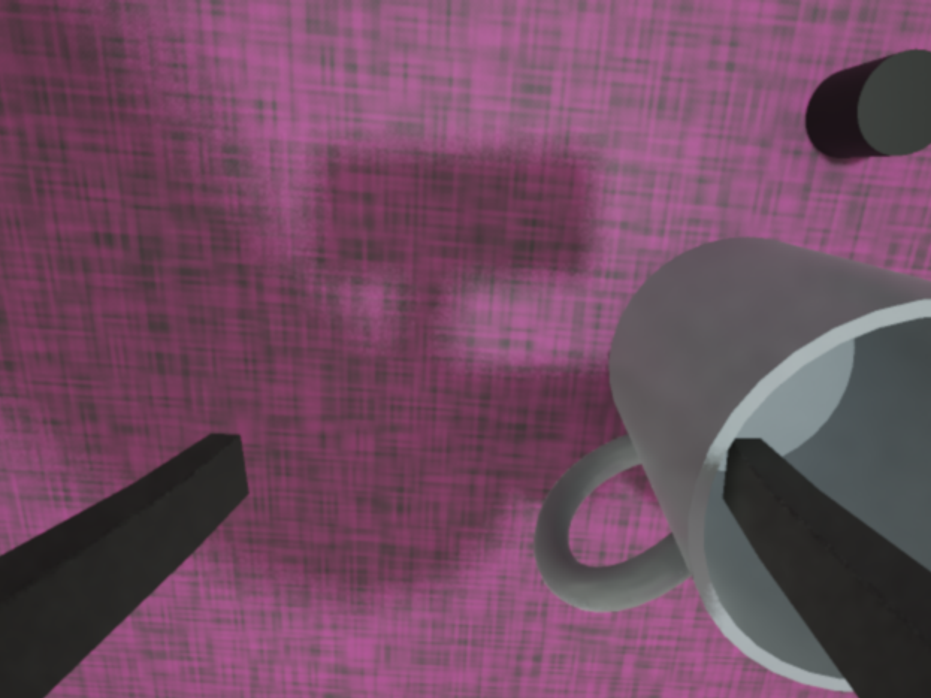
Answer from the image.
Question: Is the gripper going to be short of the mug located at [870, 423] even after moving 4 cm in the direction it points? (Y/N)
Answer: Y

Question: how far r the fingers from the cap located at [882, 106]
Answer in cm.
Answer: 13.6 cm

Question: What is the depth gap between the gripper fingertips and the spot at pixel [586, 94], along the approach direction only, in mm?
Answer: 86 mm

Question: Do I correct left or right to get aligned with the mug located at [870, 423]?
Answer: Right

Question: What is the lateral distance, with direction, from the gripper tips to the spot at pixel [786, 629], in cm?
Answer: Right by 6.7 cm

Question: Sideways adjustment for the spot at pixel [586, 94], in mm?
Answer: Right by 25 mm

